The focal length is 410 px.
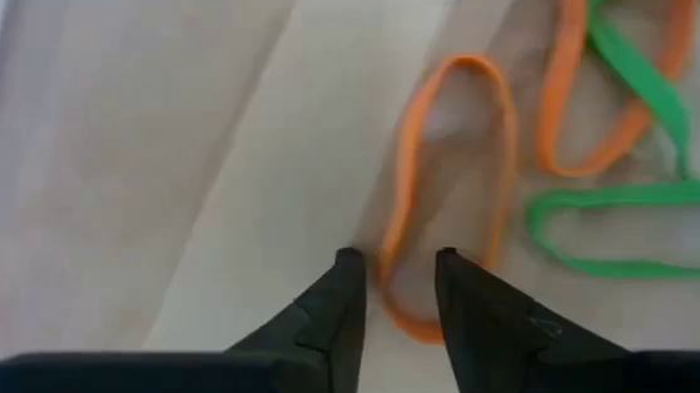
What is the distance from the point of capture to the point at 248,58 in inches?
3.60

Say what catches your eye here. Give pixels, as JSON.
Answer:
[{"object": "orange band", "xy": [462, 63]}]

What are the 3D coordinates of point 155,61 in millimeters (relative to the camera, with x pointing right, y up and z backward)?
(-43, 30, -92)

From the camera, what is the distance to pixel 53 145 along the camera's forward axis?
3.80 inches

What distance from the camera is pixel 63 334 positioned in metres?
0.110

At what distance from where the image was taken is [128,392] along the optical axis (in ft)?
0.119

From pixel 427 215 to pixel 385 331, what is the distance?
1.38 inches

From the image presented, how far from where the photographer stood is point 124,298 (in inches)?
4.24

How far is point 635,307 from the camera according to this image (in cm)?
11.1

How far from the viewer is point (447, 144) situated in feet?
0.320

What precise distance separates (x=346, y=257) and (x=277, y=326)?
0.036 m

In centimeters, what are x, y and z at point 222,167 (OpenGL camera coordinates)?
(-3.0, 0.7, -9.8)

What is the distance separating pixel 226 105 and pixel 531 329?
0.078 m

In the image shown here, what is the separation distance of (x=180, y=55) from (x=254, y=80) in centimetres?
1.7

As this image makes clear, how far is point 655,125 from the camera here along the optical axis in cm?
9.7
